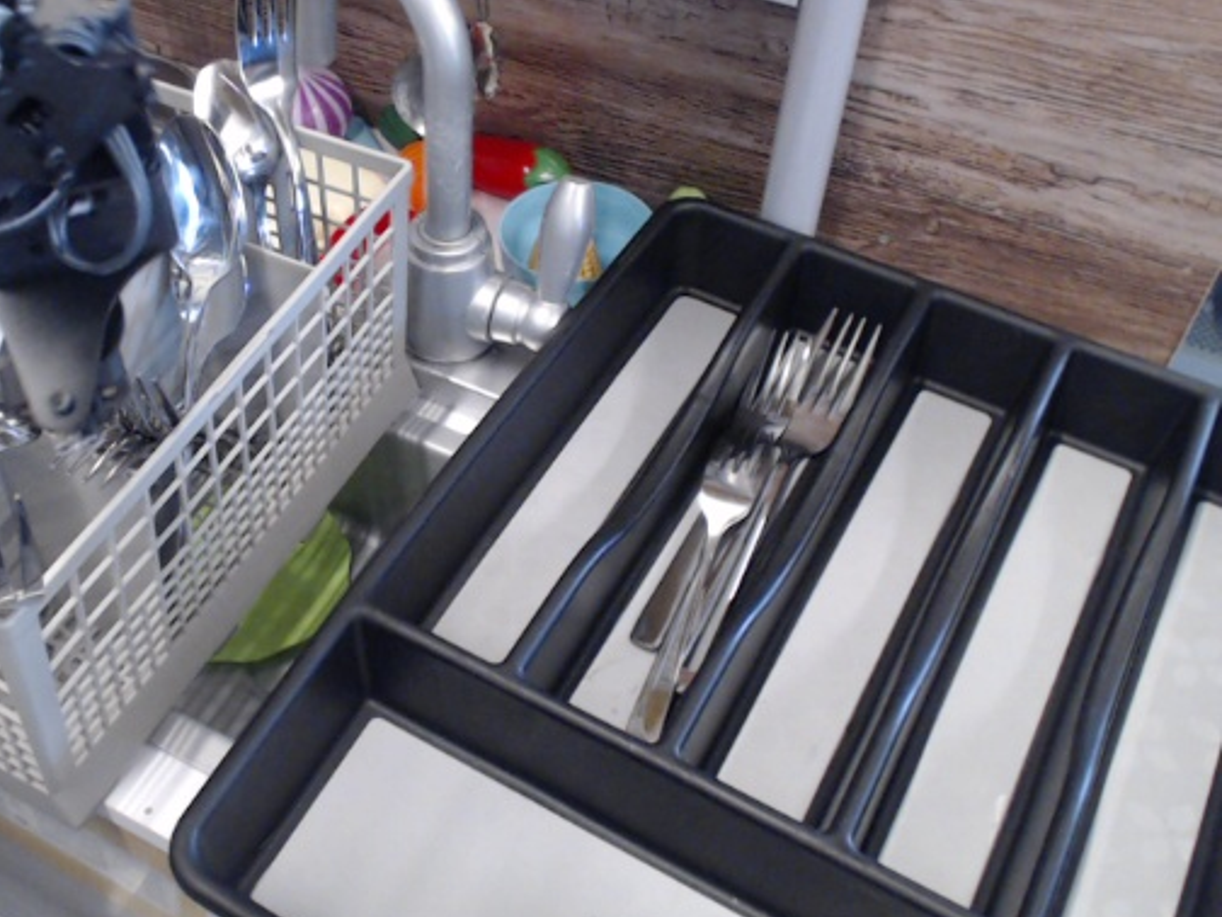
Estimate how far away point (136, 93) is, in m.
0.293
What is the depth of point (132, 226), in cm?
33.3
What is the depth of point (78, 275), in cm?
34.5
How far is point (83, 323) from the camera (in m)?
0.342
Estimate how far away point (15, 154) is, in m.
0.271
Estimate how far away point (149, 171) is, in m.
0.311
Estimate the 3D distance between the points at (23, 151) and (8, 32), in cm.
3.6
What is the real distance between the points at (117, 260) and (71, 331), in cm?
2.0
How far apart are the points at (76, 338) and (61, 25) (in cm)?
8.8
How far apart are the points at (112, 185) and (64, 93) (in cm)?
4.2
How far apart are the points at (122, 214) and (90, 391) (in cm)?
4.2
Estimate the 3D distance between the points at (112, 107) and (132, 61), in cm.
1.2
